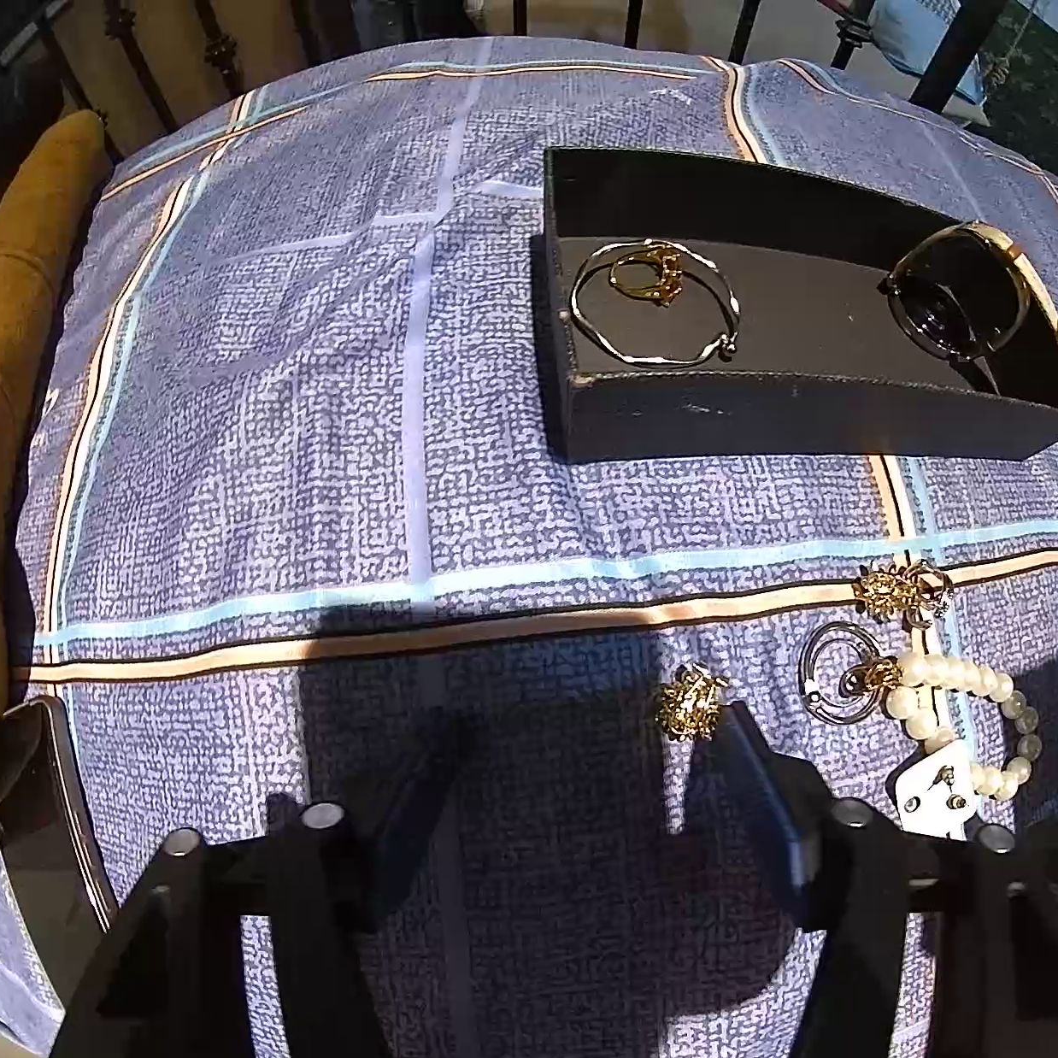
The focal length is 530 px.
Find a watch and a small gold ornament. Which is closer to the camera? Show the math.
Watch: pixel (961, 291), depth: about 17.4 cm
Small gold ornament: pixel (690, 703), depth: about 12.7 cm
Depths: 12.7 < 17.4
Answer: small gold ornament
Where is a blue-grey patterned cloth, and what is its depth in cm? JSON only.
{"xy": [337, 428], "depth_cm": 13.6}
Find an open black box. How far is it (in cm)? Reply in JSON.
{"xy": [808, 420], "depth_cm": 12.9}
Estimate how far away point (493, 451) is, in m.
0.140
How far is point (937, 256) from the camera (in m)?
0.160
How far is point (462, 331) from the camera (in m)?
0.149
